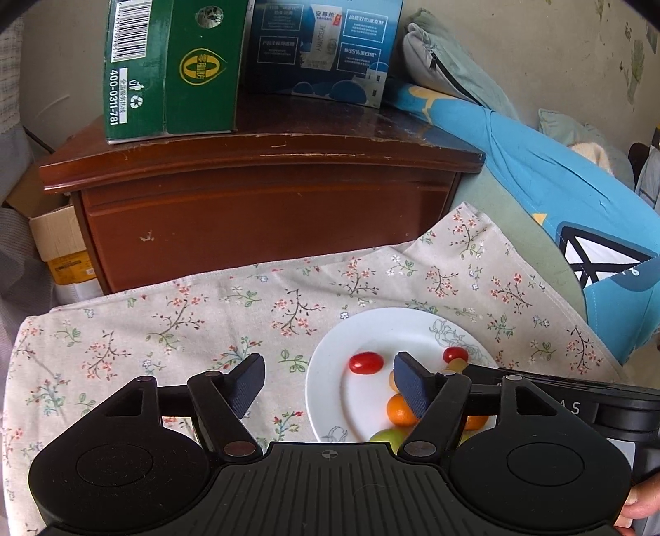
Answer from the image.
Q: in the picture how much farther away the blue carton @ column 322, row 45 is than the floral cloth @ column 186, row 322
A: 0.097 m more distance.
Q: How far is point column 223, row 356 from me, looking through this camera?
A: 0.264 m or so.
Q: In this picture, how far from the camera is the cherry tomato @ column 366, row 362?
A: Depth: 0.270 m.
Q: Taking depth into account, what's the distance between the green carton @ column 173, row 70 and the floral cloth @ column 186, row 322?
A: It comes to 0.231 m.
